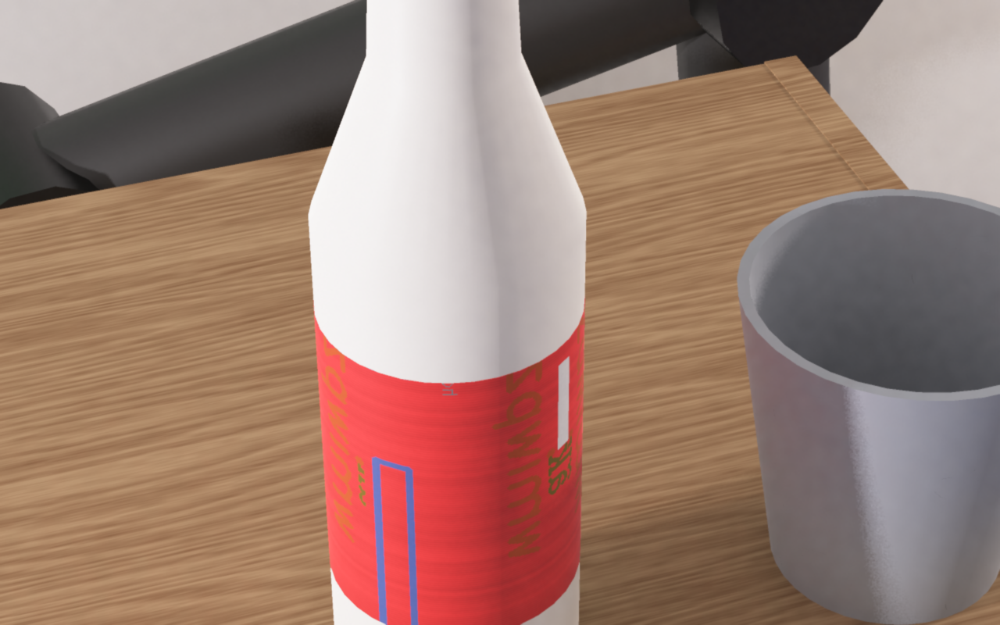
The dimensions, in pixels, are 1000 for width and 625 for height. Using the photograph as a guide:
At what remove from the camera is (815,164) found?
80.1 cm

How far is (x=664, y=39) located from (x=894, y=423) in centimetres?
36.7

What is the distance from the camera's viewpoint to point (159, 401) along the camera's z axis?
707 millimetres

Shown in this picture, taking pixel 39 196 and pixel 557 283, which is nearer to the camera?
pixel 557 283

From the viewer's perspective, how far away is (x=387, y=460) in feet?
1.791

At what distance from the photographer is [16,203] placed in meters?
0.901

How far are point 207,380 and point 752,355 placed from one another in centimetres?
18.2

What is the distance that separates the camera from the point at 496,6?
49.6 centimetres

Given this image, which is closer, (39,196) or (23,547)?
(23,547)

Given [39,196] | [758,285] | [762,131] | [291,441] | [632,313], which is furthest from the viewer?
[39,196]

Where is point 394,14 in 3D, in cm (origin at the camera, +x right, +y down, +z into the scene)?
(-2.1, -5.9, 49.5)

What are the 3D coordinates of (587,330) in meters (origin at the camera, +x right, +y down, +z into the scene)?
(0.026, 0.005, 0.732)

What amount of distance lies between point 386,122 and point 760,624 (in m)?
0.194

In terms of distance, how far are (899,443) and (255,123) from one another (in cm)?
39.3

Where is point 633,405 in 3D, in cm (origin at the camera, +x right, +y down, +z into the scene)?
(3.8, 2.6, 70.4)

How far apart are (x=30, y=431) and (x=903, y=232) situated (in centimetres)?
24.7

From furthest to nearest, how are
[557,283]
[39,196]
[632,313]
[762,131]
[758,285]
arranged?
[39,196]
[762,131]
[632,313]
[758,285]
[557,283]

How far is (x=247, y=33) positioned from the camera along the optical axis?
114.5 centimetres

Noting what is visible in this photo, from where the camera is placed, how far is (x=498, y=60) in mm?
503

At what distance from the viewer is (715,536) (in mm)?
660

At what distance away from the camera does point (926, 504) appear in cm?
59.9

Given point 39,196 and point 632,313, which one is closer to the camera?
point 632,313
